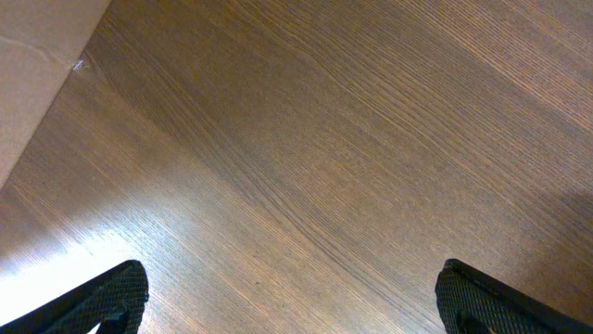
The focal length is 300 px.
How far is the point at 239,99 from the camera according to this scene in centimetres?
36.4

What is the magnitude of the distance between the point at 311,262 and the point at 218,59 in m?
0.269

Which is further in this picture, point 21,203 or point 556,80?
point 21,203

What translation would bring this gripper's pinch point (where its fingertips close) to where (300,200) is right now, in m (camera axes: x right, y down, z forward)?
(0.004, 0.005, 0.260)

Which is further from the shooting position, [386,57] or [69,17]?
[69,17]

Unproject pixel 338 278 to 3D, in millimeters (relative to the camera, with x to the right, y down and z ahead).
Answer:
(47, 129, 350)

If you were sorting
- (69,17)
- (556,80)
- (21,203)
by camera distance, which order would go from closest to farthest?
(556,80) < (69,17) < (21,203)

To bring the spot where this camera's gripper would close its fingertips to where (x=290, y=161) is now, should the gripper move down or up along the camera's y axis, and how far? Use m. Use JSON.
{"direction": "up", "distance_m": 0.041}

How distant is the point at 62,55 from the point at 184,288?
33.9cm

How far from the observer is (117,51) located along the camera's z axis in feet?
1.287

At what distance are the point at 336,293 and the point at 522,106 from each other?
0.285 m

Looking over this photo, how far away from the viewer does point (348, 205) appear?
0.345 m

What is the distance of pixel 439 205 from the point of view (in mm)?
327

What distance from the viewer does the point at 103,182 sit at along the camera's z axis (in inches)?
15.85

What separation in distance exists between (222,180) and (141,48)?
202mm

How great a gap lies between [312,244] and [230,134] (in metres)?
0.165

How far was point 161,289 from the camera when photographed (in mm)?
393

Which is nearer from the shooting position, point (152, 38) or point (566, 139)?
point (566, 139)

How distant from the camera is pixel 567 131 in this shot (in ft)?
0.993

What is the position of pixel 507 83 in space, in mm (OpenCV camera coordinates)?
(219, -88, 311)

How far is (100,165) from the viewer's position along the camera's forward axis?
0.403 m

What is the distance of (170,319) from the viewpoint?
39.3 cm

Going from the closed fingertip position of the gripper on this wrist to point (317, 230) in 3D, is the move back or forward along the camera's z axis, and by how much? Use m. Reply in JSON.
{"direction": "forward", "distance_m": 0.257}

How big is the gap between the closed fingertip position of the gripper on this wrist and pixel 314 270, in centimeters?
27.4

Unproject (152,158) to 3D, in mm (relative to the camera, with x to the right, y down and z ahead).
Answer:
(-189, -13, 388)

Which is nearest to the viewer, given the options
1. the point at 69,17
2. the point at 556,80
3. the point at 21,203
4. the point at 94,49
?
the point at 556,80

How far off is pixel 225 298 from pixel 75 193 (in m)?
0.254
